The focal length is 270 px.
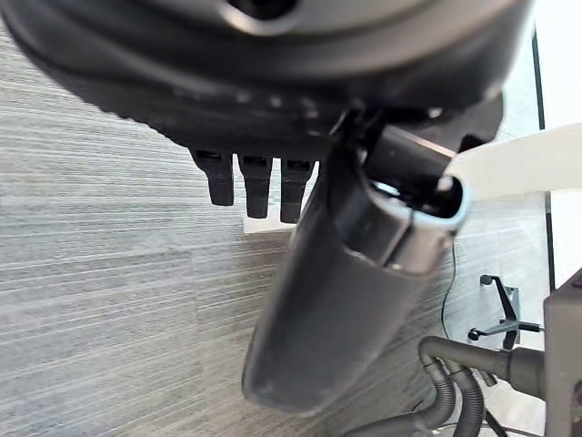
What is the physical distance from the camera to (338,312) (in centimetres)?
6.5

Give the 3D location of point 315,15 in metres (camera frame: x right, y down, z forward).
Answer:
(0.002, -0.031, 0.040)

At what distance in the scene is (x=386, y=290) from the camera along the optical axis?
0.204 feet

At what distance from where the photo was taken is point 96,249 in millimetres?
552

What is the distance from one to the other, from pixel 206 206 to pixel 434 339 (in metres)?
0.684

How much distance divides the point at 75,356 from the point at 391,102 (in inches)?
27.46

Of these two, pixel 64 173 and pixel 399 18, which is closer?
pixel 399 18

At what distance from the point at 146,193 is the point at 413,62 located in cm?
67.9

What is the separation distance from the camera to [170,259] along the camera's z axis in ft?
2.071

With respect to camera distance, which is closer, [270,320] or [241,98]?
[241,98]

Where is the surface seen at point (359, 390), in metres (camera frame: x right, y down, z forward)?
(0.187, 0.539, 0.924)

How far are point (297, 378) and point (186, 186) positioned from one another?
667 mm

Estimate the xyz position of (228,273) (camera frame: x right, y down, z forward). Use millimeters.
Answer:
(-193, 114, 706)

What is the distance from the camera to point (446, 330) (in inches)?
52.93

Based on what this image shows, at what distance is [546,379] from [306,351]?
449mm

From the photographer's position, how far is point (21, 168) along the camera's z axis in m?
0.496

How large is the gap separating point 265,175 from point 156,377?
0.653 m

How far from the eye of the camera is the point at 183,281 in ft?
2.107

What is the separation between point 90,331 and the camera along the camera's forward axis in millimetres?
534

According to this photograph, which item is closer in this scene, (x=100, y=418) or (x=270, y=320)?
(x=270, y=320)

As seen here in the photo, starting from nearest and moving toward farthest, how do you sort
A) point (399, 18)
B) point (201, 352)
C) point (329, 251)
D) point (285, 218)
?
point (399, 18) → point (329, 251) → point (285, 218) → point (201, 352)

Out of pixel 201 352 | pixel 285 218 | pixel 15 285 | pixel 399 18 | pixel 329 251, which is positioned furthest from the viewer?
pixel 201 352

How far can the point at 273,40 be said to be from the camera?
4.3 centimetres
